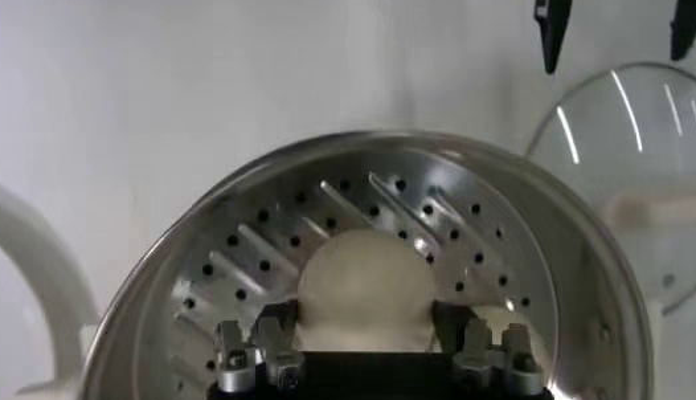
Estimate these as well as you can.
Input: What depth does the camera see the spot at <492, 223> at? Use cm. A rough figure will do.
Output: The camera is 29 centimeters from the spot at <492, 223>.
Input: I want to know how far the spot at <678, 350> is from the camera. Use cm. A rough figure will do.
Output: That's 51 centimeters.
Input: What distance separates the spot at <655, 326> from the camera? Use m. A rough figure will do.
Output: Looks like 0.26 meters.
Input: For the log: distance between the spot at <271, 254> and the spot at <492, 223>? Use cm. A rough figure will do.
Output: I'd say 15 centimeters.
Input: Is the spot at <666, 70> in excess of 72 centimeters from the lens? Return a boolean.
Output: False
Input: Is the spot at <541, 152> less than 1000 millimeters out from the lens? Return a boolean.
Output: True
